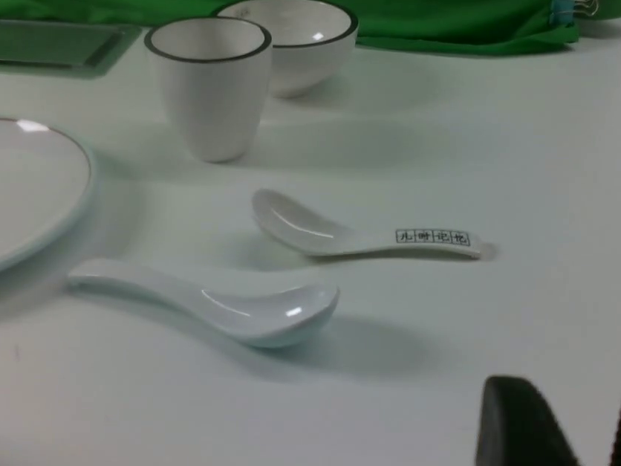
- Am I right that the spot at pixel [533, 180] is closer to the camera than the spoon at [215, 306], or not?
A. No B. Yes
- A
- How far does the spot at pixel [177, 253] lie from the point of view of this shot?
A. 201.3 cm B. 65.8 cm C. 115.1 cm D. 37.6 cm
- D
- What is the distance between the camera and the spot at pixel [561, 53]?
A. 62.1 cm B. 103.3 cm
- A
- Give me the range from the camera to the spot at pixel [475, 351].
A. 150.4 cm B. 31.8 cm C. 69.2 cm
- B
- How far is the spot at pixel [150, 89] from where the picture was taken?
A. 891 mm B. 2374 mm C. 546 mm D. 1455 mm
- C
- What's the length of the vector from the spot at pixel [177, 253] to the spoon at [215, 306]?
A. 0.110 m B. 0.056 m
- B
